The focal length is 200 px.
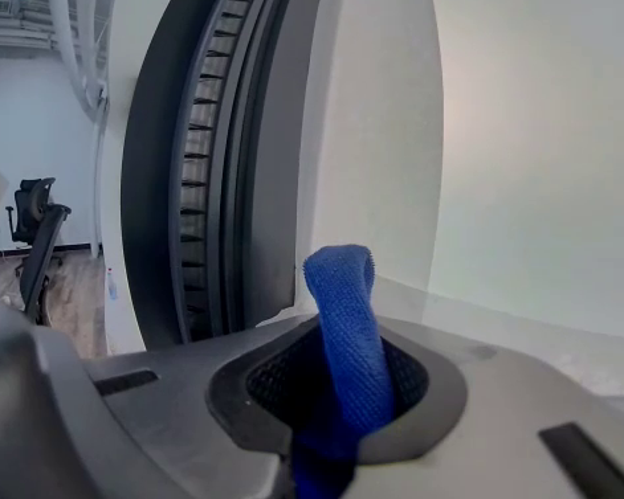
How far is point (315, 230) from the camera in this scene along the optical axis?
0.468ft

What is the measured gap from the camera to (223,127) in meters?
0.091

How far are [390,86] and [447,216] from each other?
85 mm

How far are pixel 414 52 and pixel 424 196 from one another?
91 millimetres

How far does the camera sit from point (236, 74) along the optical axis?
0.082 m

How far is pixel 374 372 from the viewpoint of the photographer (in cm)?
6.5

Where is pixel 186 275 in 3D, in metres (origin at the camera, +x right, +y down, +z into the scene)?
(-0.071, 0.016, 0.106)

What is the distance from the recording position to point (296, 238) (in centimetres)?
13.9

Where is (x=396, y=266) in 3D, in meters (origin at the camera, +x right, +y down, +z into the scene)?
(0.049, 0.011, 0.110)

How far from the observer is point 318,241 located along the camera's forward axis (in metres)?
0.143

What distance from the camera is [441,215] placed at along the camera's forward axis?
89 mm

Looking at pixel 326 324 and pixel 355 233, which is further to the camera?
pixel 355 233

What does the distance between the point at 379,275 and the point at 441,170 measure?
7.1cm

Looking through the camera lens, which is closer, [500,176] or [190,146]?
[500,176]

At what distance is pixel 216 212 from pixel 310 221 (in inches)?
2.49

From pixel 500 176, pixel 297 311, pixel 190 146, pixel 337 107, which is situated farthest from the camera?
pixel 297 311

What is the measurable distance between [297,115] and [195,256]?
103 millimetres

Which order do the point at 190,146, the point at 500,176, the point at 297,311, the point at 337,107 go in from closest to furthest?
the point at 500,176 → the point at 190,146 → the point at 337,107 → the point at 297,311

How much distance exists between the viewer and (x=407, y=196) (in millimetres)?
98

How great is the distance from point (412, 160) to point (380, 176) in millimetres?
21

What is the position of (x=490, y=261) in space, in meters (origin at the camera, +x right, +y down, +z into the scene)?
(0.088, 0.009, 0.077)

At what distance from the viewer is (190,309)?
0.113 meters

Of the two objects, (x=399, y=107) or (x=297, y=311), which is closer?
(x=399, y=107)
